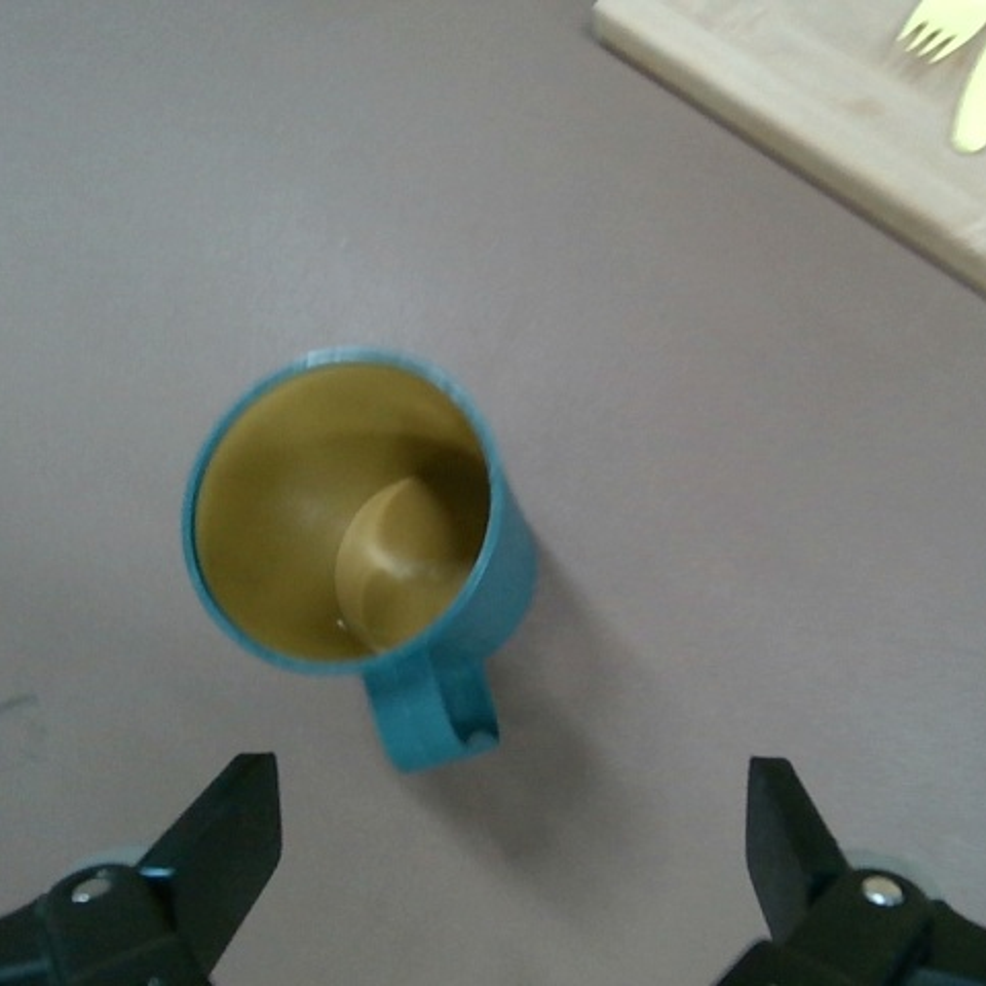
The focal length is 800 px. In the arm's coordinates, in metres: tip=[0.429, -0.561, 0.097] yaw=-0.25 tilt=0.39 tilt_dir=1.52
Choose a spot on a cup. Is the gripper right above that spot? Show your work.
Cup: pixel (358, 543)
Going straight down, the gripper lands at: (562, 780)
Offset right in the image ≈ -0.074 m
Offset up in the image ≈ 0.084 m
Image right, in the arm's axes = (cos(yaw), sin(yaw)) = (cos(-0.25), sin(-0.25)) = (0.969, -0.247)
Image up, in the arm's axes = (-sin(yaw), cos(yaw)) = (0.247, 0.969)
Move = offset right × image right + offset up × image up = -0.074 × (0.969, -0.247) + 0.084 × (0.247, 0.969) = (-0.051, 0.100) m
New position = tip + move = (0.429, -0.561) + (-0.051, 0.100) = (0.378, -0.461) m
Length of the move = √((-0.051)² + 0.100²) = 0.112 m
Lined up (within 0.02 m)? 0.112 ≥ 0.02, so no
